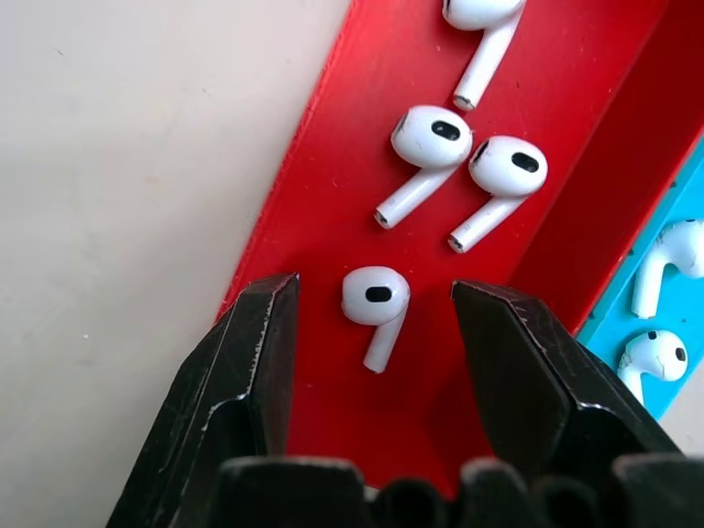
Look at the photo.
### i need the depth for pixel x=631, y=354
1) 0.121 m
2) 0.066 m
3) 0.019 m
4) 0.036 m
1

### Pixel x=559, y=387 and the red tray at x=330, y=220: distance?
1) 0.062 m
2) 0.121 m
1

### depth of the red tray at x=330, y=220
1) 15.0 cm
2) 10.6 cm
2

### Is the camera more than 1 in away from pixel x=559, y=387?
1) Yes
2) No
1

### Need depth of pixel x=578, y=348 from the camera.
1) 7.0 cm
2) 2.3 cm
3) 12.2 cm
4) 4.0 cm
1

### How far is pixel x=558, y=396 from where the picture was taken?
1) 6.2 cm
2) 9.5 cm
1

